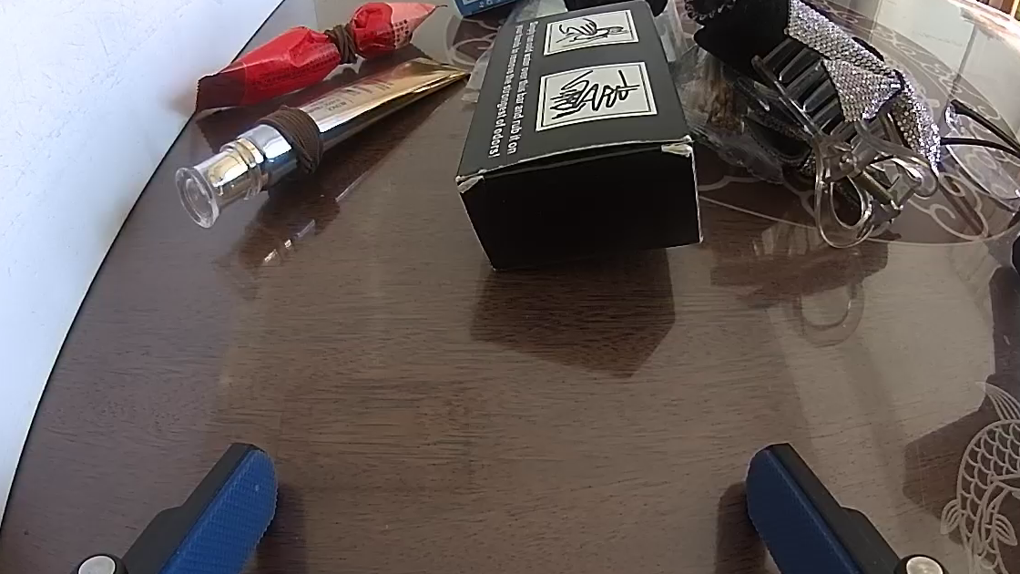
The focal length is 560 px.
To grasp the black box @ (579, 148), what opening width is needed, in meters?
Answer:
approx. 0.056 meters
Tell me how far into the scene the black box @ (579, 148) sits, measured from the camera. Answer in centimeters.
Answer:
approx. 12.6 centimeters
